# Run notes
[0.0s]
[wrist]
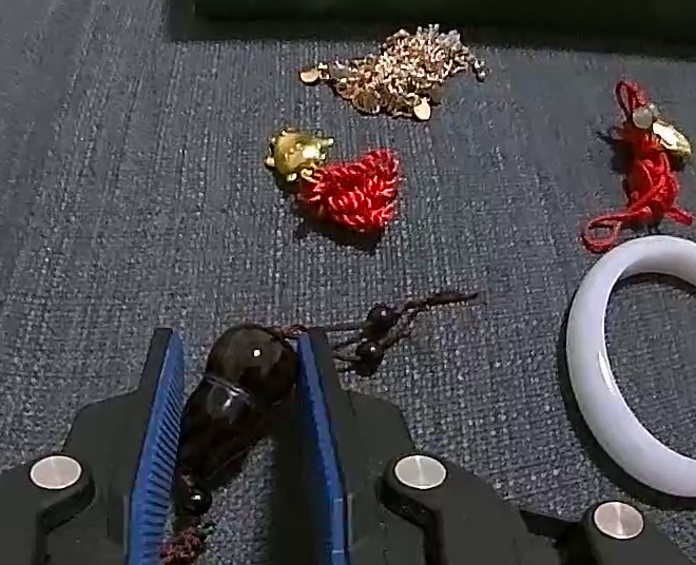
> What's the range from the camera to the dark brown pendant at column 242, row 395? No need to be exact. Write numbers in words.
Eleven centimetres
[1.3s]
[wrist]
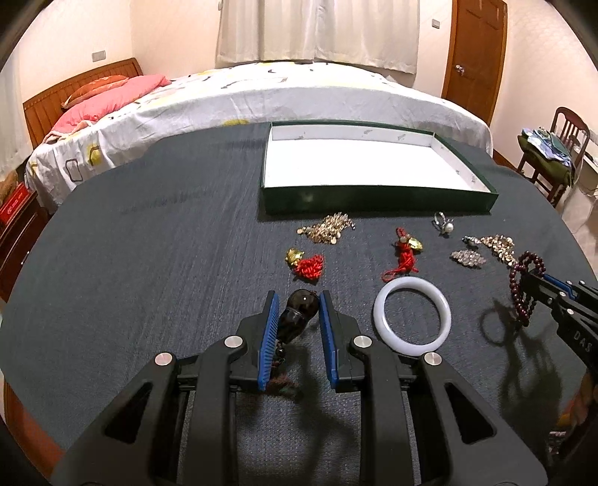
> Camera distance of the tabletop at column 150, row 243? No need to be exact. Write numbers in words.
Twenty-two centimetres
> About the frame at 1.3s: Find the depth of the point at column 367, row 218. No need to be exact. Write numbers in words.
Twenty-four centimetres
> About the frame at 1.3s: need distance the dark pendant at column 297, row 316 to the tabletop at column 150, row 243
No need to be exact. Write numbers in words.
Twenty centimetres
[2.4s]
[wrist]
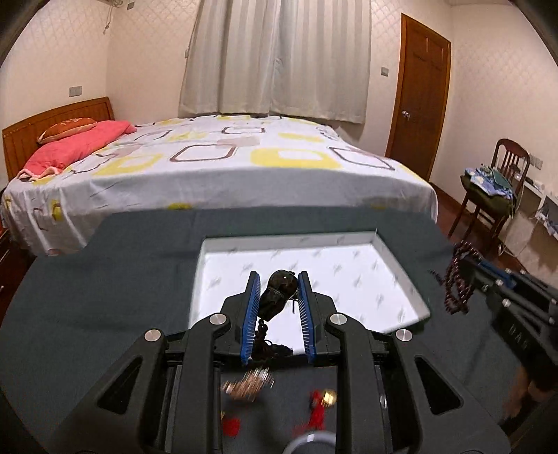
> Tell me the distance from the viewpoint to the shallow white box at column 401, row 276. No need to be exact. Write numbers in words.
Thirty-two centimetres
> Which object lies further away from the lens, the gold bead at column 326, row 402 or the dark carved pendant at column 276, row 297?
The gold bead
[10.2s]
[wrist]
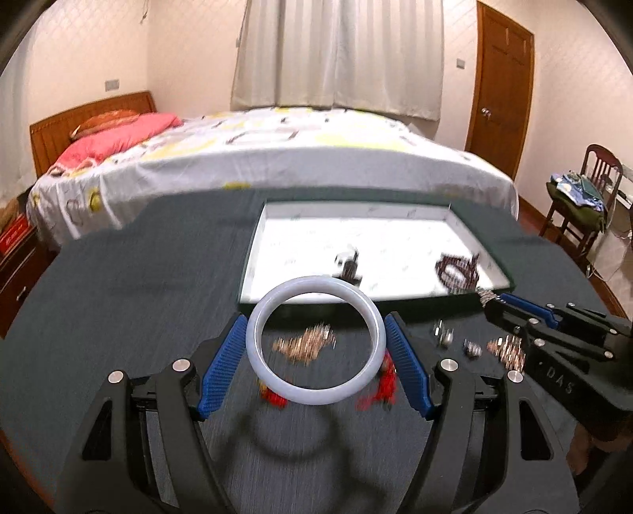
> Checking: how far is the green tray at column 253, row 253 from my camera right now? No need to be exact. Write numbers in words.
Thirty centimetres
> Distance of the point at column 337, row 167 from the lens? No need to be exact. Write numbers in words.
Fifty-six centimetres
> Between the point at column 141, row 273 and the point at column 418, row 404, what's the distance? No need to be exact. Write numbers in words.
Thirty-five centimetres
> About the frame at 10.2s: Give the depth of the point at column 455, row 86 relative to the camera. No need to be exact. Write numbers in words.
One hundred forty-seven centimetres
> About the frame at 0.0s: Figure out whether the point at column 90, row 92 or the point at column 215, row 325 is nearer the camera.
The point at column 215, row 325
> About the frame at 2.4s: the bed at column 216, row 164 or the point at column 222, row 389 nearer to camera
The point at column 222, row 389
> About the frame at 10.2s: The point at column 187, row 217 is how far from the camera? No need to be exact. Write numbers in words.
Forty-one centimetres
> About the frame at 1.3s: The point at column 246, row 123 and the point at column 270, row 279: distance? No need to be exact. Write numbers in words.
Fifty centimetres
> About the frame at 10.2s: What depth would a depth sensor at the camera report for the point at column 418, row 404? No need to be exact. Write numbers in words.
Seven centimetres
